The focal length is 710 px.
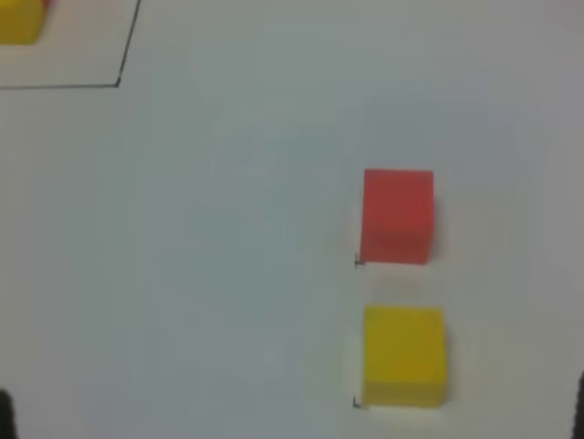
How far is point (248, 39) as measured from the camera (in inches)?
21.46

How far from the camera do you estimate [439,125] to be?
48.8cm

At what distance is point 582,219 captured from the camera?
0.44 metres

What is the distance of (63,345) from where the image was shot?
407 millimetres

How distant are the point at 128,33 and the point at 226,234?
0.680ft

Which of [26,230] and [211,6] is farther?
[211,6]

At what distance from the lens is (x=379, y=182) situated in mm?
415

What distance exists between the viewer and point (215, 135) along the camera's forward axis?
0.49 metres

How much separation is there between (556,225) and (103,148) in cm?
29.9

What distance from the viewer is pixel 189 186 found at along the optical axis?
0.47 meters

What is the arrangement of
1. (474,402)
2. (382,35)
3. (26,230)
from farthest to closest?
1. (382,35)
2. (26,230)
3. (474,402)

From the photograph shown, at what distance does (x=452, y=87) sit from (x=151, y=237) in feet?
0.77

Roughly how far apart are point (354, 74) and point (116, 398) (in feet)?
0.92

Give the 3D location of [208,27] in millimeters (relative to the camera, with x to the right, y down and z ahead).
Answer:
(-64, -149, 555)

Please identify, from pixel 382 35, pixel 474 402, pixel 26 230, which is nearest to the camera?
pixel 474 402

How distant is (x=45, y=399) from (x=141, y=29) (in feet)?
0.98

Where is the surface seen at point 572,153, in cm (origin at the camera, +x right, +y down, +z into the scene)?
(18.0, -4.2, 47.1)

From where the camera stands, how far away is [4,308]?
16.62 inches

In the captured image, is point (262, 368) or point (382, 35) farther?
point (382, 35)

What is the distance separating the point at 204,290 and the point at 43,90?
213 mm

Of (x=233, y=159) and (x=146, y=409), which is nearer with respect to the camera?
(x=146, y=409)

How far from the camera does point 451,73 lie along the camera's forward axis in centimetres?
51.6

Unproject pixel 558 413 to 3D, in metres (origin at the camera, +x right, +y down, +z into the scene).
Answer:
(0.138, 0.101, 0.376)
